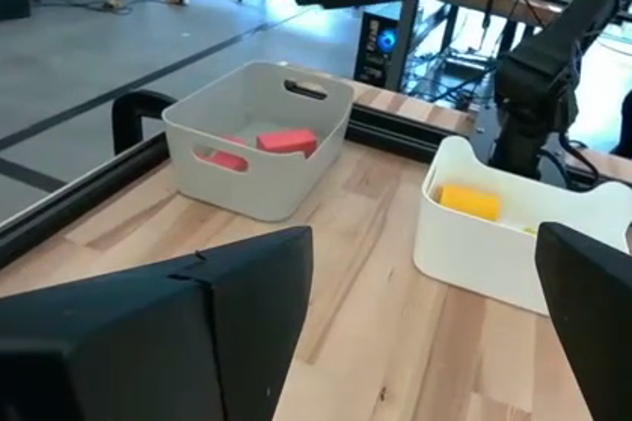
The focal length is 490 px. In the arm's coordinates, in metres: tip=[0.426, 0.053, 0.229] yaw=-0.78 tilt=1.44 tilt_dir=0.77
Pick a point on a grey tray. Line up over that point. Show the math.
Grey tray: pixel (270, 180)
Where the gripper would land: below the image
Gap right in the image: about -0.082 m
Gap up in the image: about 0.303 m
Image right, in the arm's axes = (cos(yaw), sin(yaw)) = (cos(-0.78), sin(-0.78)) = (0.711, -0.703)
Image up, in the arm's axes = (-sin(yaw), cos(yaw)) = (0.703, 0.711)
Move = gap right * image right + gap up * image up = -0.082 * (0.711, -0.703) + 0.303 * (0.703, 0.711) = (0.155, 0.273) m
Target = tip + move = (0.426, 0.053) + (0.155, 0.273) = (0.581, 0.326) m
Distance to move = sqrt(0.155^2 + 0.273^2) = 0.314 m
Lined up before moving (within 0.02 m)? 0.314 >= 0.02, so no
